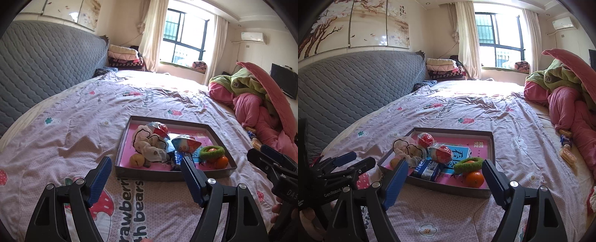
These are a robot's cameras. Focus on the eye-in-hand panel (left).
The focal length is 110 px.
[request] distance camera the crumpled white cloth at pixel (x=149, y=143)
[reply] Somewhere near 25.8 centimeters.
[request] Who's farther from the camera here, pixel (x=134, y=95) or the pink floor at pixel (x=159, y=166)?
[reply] I'd go with pixel (x=134, y=95).
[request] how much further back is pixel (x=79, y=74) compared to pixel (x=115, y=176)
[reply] I'd say 60.4 centimeters.
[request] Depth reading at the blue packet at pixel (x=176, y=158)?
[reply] It's 23.7 centimeters away.
